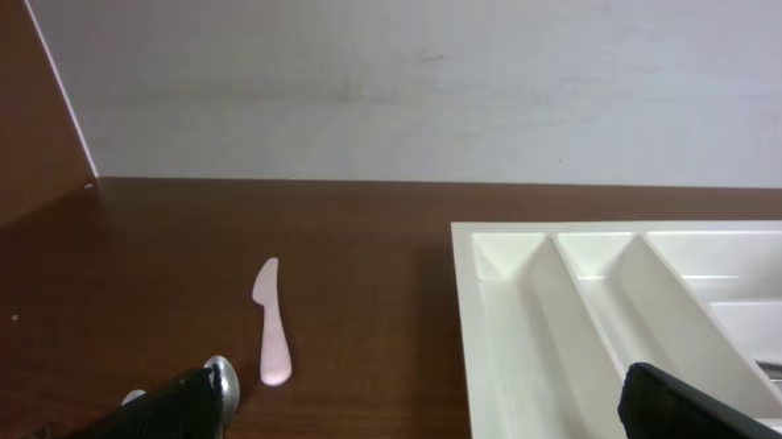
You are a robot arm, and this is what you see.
[INFO] sideways move to the pale plastic utensil located at x=277, y=368: 0.105 m to the left
[INFO] approach-axis distance from fingertips to the pale plastic utensil located at x=277, y=368: 0.164 m
